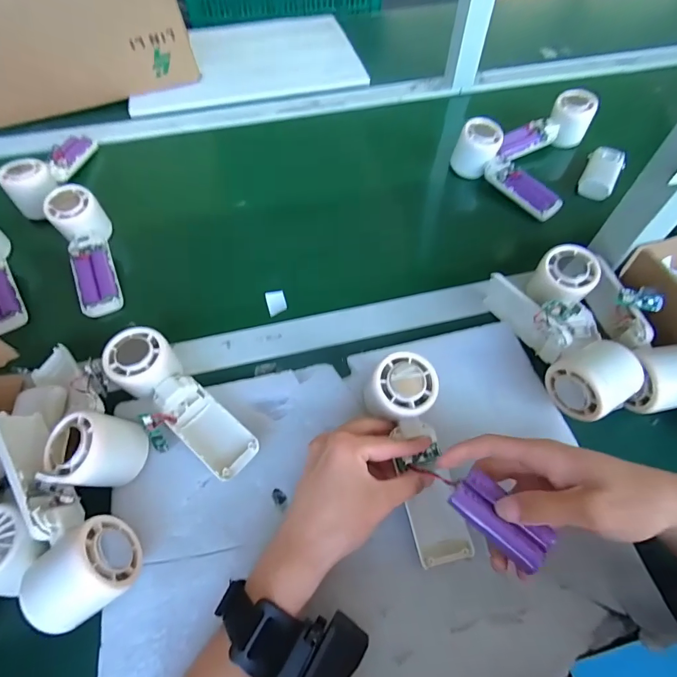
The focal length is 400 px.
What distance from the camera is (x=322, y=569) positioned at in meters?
0.259

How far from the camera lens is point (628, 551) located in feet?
1.036

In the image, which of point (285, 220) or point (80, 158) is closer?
point (80, 158)

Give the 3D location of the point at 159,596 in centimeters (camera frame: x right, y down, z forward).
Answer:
(-13.3, 19.2, 29.9)

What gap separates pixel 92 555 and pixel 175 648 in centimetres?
9.0

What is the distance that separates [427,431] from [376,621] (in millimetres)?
144

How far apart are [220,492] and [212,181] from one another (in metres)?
0.724

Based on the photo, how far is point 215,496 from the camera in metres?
0.338

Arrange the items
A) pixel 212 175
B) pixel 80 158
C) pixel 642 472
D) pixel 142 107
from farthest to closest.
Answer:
pixel 212 175 → pixel 142 107 → pixel 80 158 → pixel 642 472

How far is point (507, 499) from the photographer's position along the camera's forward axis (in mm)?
270

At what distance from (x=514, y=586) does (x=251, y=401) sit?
262 mm

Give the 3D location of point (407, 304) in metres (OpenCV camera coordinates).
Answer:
(0.077, -0.038, 0.448)

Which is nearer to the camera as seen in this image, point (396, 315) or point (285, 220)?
point (396, 315)

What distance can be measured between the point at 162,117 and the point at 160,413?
53.6cm

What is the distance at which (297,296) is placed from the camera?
39.61 inches

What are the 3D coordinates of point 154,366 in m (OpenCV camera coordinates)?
(-0.165, 0.026, 0.360)

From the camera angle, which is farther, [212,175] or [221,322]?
[221,322]

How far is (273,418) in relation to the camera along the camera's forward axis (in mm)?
375

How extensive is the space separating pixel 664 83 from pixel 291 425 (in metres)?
0.821

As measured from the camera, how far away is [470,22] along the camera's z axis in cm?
60.7

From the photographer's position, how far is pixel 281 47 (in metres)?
0.770

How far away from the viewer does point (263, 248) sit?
3.134 ft

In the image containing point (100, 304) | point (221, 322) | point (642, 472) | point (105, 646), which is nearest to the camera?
point (642, 472)
